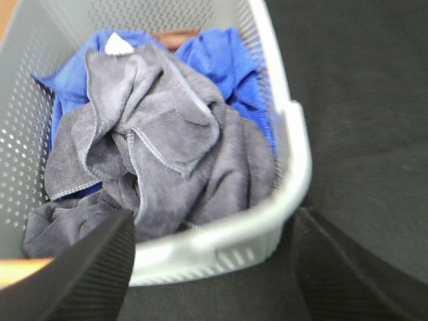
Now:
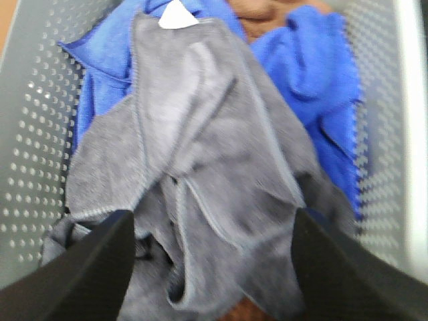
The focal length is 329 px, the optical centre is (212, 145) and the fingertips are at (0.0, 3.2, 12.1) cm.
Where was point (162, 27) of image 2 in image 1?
[107, 53]
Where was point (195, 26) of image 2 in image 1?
[132, 49]
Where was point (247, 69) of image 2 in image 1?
[169, 61]
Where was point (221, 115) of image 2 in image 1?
[154, 91]
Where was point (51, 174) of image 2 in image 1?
[30, 177]
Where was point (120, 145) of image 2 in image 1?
[81, 122]
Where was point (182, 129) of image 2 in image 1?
[126, 101]
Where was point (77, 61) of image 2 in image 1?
[48, 88]
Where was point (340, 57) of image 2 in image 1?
[239, 50]
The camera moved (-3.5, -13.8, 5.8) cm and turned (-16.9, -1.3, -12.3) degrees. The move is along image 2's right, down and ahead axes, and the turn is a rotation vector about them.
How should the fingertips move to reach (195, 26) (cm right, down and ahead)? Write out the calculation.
Match in image 1: (132, 49)
Lens distortion: small
Without the rotation = (132, 49) rotated by (16.9, 1.3, 12.3) degrees = (165, -86)
Parallax in y = -86 - 26 = -112 px
Pixels from centre = -86 - 145 = -231 px
Depth = (focal length · move down - pixels from centre · move ahead) / parallax = (329 · (-13.8) - (-231) · 5.8) / (-112) = (-4540.2 - (-1339.8)) / (-112) = -3200.4 / (-112) = 28.6 cm
Right of the camera = (x - centre x) · depth / focal length = (195 - 212) · 28.6 / 329 = -1.5 cm
Down from the camera = (y - centre y) · depth / focal length = (26 - 145) · 28.6 / 329 = -10.3 cm
From the fingertips = (right, down, depth) - fingertips = (-1.5, -10.3, 28.6) - (0.0, 3.2, 12.1) = (-1.5, -13.5, 16.5) cm
Between the fingers? no
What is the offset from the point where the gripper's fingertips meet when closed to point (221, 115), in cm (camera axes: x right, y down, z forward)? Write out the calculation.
Match in image 1: (154, 91)
Lens distortion: small
Without the rotation = (154, 91) rotated by (16.9, 1.3, 12.3) degrees = (181, -28)
Parallax in y = -28 - 115 = -143 px
Pixels from centre = -28 - 145 = -173 px
Depth = (focal length · move down - pixels from centre · move ahead) / parallax = (329 · (-13.8) - (-173) · 5.8) / (-143) = (-4540.2 - (-1003.4)) / (-143) = -3536.8 / (-143) = 24.7 cm
Right of the camera = (x - centre x) · depth / focal length = (221 - 212) · 24.7 / 329 = 0.7 cm
Down from the camera = (y - centre y) · depth / focal length = (115 - 145) · 24.7 / 329 = -2.3 cm
From the fingertips = (right, down, depth) - fingertips = (0.7, -2.3, 24.7) - (0.0, 3.2, 12.1) = (0.7, -5.5, 12.6) cm
Between the fingers? no
